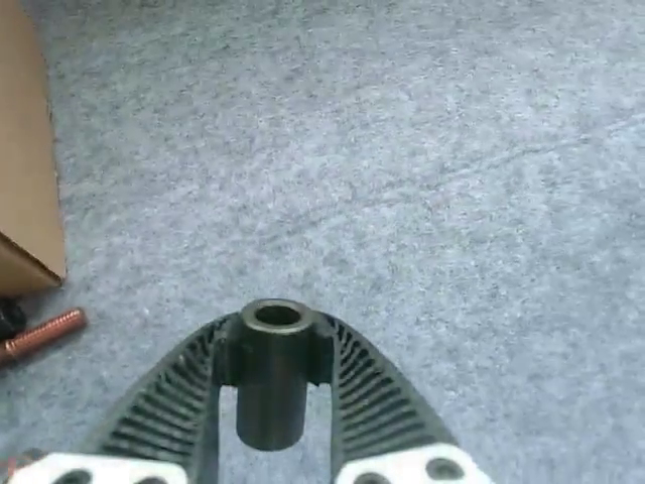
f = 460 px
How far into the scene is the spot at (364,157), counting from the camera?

23.0 centimeters

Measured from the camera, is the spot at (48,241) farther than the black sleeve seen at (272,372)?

yep

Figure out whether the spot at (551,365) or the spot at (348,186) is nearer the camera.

the spot at (551,365)

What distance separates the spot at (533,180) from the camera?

21.6 centimeters

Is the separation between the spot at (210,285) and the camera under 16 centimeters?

nope

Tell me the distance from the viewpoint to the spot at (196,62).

27.4 centimeters

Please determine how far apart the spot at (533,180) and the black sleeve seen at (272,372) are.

16.5 centimeters

